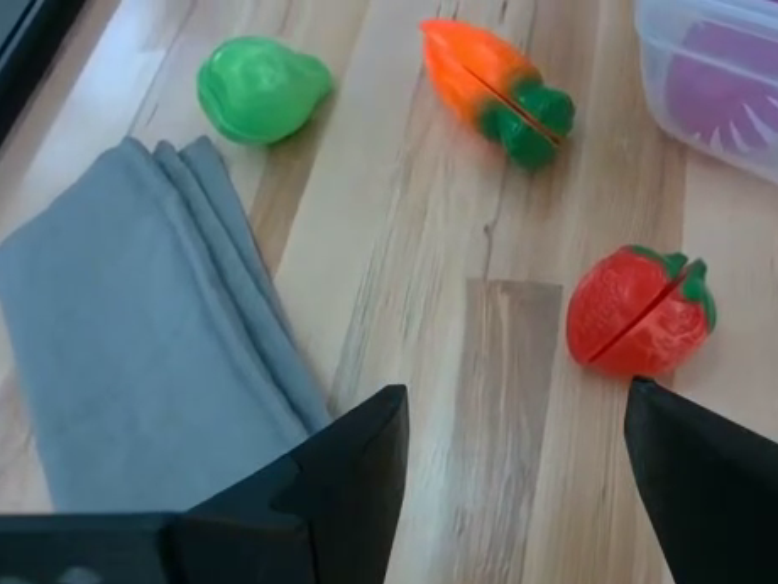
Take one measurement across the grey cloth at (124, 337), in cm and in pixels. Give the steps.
Real size ≈ 12.1 cm
Edges: (22, 382), (266, 276)
Size in pixels = sqrt((266 - 22)^2 + (382 - 276)^2) = 266 px
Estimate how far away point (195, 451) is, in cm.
20.8
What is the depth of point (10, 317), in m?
0.26
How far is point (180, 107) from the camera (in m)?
0.32
